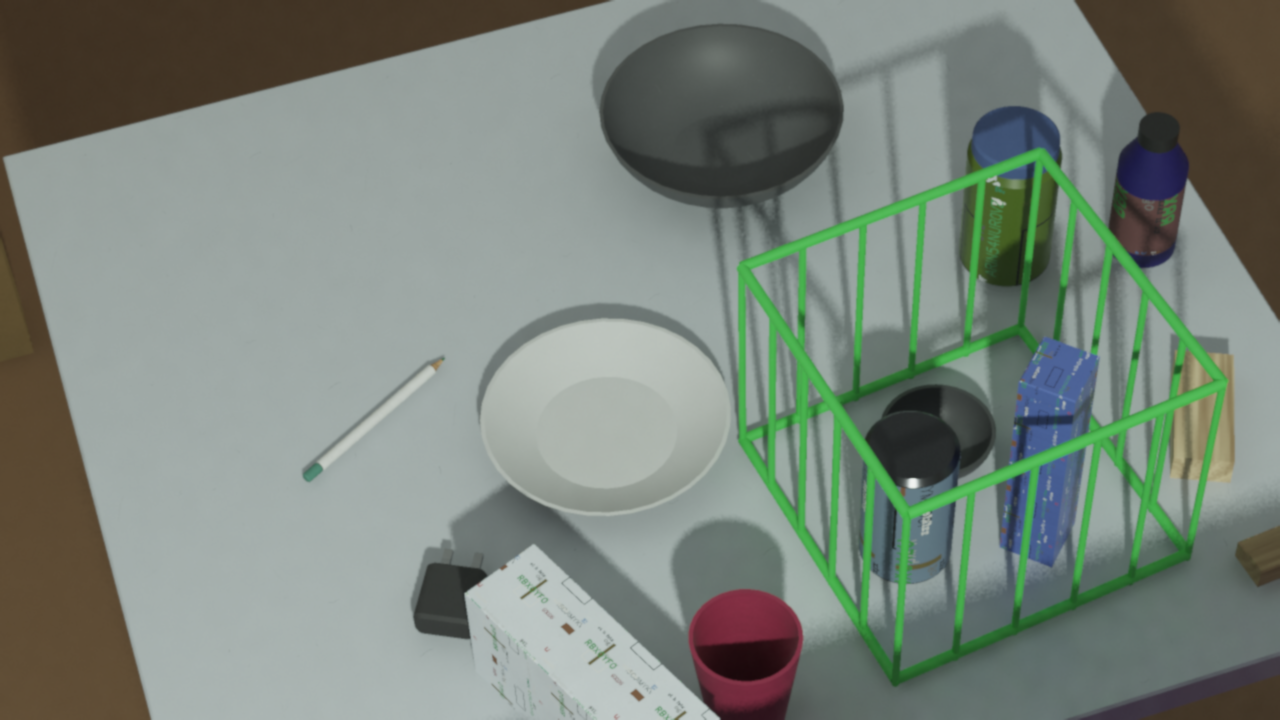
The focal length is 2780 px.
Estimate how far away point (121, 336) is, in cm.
213.6
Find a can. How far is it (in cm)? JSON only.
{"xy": [919, 477], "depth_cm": 187.4}
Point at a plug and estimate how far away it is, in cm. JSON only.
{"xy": [447, 597], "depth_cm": 194.3}
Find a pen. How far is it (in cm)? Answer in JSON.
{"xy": [371, 421], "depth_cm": 206.6}
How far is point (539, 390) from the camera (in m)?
2.078
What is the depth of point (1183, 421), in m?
2.019
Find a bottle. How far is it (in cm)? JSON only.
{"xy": [1150, 191], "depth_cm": 208.0}
